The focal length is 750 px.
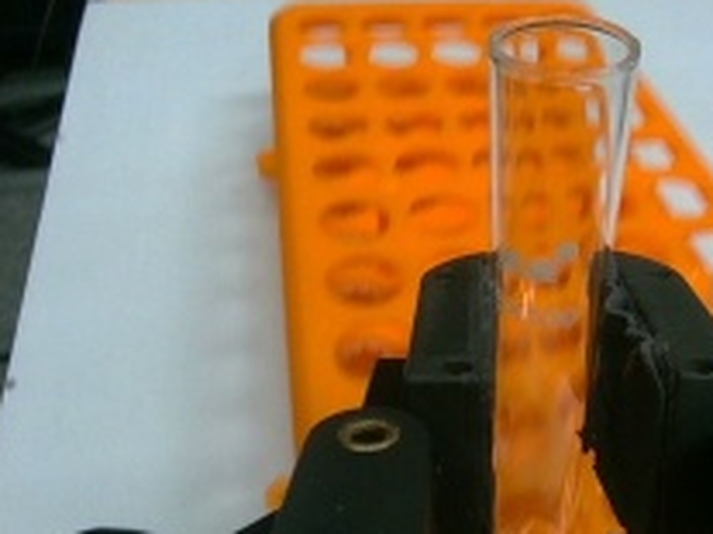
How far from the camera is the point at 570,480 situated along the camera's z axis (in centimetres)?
9.0

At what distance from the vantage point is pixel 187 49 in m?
0.367

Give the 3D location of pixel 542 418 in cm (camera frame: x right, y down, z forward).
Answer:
(2.2, 1.8, 8.5)

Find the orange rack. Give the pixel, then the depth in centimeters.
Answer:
(384, 191), 20.5 centimeters

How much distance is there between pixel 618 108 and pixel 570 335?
0.084ft

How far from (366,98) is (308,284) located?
0.086m

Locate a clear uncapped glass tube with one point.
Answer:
(559,191)

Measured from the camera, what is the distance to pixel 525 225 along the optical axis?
0.072m

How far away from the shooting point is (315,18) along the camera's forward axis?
28.3 centimetres

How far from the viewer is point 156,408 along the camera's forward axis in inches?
8.50

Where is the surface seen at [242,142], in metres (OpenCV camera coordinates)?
(-0.044, -0.049, 0.310)

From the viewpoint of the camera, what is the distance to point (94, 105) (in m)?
0.333

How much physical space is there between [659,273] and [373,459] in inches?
1.83

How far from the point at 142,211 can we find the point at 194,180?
0.077 ft

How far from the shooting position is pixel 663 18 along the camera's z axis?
39.4 centimetres

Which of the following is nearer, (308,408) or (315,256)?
(308,408)

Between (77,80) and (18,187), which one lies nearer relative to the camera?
(77,80)

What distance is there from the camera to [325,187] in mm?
206

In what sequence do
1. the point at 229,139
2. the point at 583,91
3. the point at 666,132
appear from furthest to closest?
the point at 229,139 > the point at 666,132 > the point at 583,91
